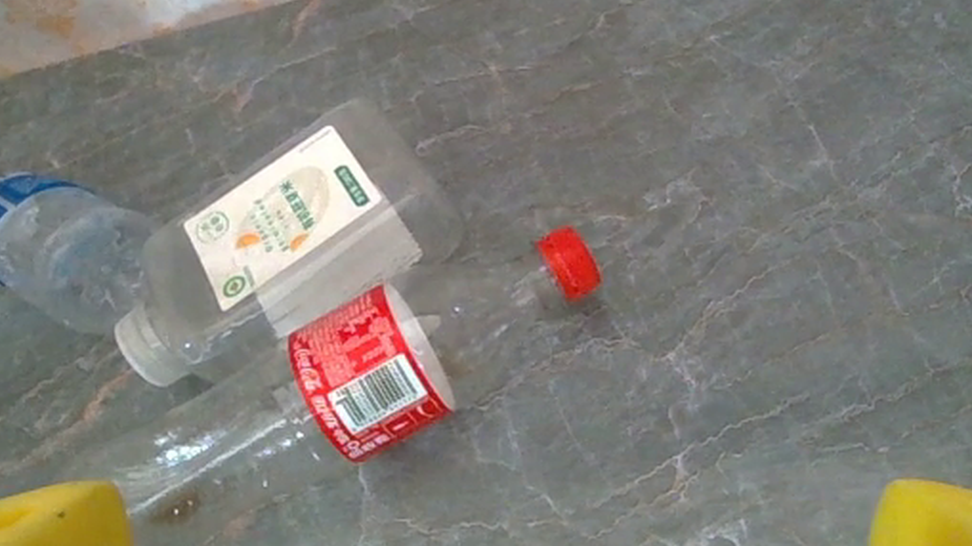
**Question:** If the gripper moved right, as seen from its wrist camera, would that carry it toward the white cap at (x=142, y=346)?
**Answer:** no

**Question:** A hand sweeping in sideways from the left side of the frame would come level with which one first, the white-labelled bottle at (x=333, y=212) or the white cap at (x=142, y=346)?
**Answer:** the white cap

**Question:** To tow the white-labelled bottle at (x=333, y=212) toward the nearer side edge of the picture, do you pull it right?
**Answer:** no

